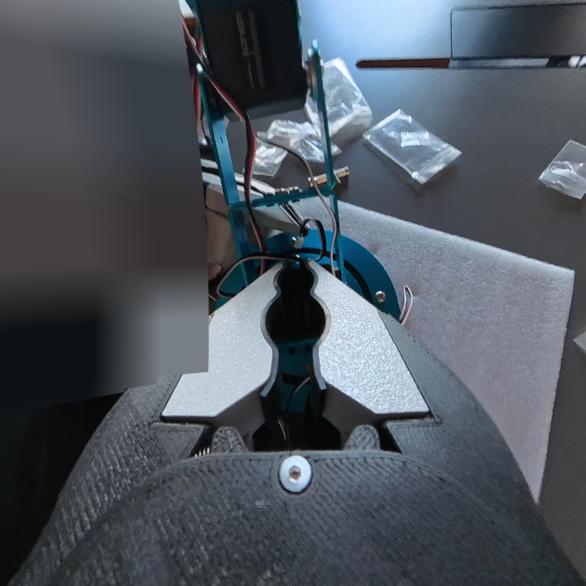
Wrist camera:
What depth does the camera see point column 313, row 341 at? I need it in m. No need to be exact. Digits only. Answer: 0.15
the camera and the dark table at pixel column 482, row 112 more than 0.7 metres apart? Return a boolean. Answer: false
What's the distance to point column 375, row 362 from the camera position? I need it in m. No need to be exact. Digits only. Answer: 0.08
